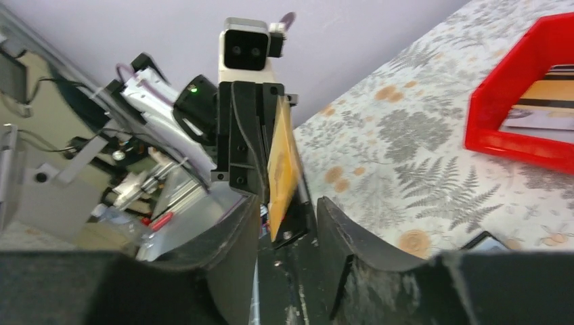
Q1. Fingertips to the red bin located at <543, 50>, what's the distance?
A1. I estimate 16.6 inches.

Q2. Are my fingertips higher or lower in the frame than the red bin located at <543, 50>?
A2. The fingertips are lower in the frame.

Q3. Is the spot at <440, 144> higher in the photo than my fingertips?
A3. Yes.

